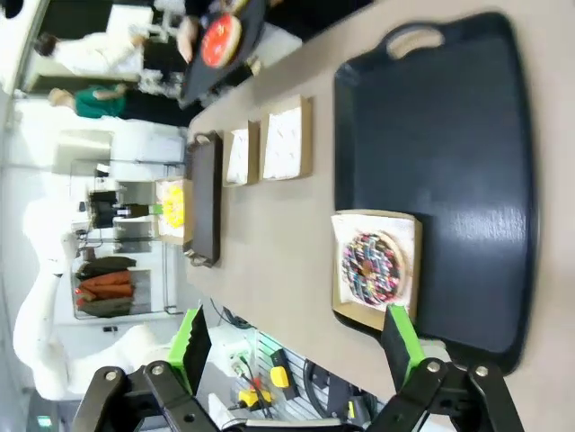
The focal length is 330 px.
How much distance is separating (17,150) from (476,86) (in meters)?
4.725

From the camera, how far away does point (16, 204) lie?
311.4 cm

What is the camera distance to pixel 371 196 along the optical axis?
1.442ft

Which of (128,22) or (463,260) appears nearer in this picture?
(463,260)

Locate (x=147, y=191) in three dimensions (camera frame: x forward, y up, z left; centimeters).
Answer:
(411.0, 43.1, 190.5)

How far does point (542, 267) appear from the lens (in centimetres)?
25.4

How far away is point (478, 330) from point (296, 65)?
548mm

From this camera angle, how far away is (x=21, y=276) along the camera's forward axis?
3154 mm

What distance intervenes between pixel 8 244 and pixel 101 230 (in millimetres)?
1372

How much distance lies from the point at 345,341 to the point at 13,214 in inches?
175.44

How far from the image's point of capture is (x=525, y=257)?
0.877 feet

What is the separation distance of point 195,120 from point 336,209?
0.801m

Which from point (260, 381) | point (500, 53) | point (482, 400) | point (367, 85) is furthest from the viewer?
point (260, 381)

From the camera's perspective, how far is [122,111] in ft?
8.037

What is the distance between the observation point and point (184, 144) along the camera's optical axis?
14.302 ft

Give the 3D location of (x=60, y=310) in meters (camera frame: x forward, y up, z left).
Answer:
(3.445, -1.155, 3.008)

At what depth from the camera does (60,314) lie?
135.52 inches

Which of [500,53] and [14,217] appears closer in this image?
[500,53]

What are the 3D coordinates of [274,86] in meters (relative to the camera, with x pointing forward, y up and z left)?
(0.652, 0.290, 0.030)

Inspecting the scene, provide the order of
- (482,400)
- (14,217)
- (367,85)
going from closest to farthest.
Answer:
(482,400) → (367,85) → (14,217)

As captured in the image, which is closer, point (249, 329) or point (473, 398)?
point (473, 398)

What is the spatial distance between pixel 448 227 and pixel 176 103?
2869mm

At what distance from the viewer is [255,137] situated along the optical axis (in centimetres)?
70.0
